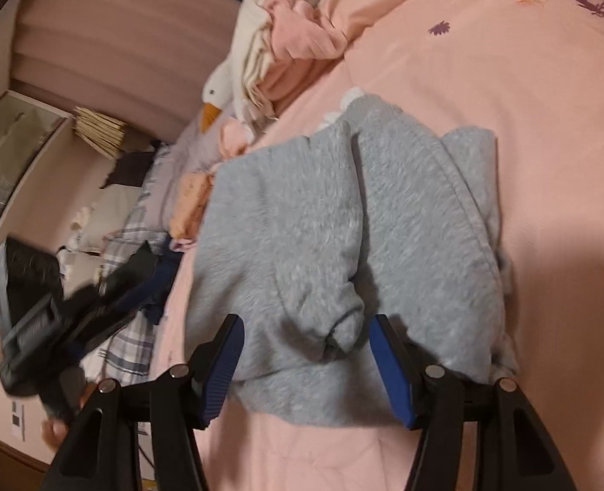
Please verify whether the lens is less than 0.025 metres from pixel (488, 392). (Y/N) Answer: N
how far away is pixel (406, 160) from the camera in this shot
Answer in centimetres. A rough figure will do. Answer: Depth: 14 centimetres.
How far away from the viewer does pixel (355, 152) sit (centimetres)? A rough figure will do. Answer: The camera is 17 centimetres from pixel (355, 152).
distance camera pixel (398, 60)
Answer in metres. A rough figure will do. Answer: 0.22 metres.
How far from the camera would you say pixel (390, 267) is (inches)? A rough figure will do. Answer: Around 5 inches.
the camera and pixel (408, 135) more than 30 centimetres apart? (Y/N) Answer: N
